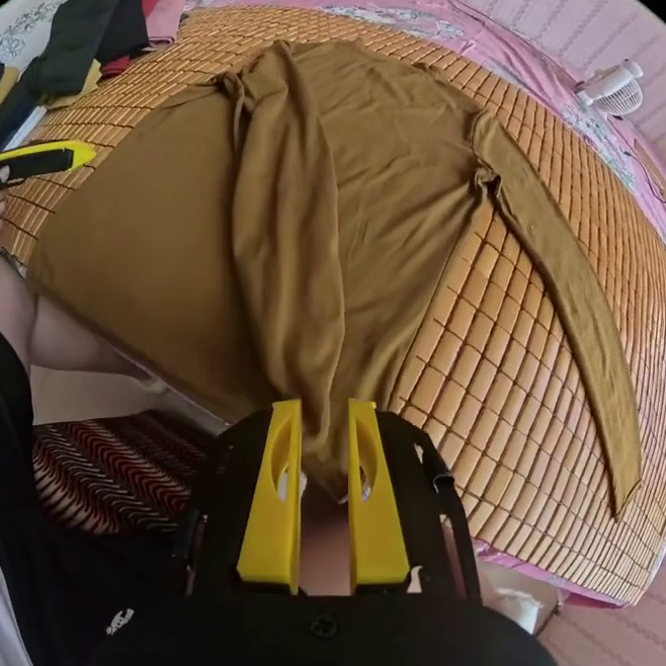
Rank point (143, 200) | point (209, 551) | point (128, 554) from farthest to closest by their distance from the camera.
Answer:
point (143, 200), point (128, 554), point (209, 551)

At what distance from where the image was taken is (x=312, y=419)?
0.731ft

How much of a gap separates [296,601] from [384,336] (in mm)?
217

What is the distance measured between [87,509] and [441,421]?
389 mm

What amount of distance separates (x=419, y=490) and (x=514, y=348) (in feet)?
0.829

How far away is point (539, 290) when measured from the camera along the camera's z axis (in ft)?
0.930

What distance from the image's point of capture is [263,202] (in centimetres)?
26.7

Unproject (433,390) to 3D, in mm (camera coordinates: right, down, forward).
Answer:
(90, 48, 240)

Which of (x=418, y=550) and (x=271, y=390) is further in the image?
(x=271, y=390)

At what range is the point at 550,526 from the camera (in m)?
0.217

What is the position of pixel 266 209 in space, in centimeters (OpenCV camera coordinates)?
(-6.2, -12.3, 26.6)

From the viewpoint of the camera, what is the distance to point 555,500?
0.744 ft

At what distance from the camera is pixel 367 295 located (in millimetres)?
251

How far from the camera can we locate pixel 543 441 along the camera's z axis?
243mm

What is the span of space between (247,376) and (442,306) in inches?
7.40

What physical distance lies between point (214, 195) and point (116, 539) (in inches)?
14.54

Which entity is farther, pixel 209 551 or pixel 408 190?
pixel 408 190

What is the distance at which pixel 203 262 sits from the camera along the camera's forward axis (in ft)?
0.816

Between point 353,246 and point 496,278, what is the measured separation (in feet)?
0.505

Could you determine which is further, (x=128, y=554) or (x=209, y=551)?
(x=128, y=554)

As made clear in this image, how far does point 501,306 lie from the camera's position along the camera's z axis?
0.272 meters

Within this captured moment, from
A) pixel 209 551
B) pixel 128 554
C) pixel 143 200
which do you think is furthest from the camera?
pixel 143 200

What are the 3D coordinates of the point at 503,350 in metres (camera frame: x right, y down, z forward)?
(0.171, 0.010, 0.257)
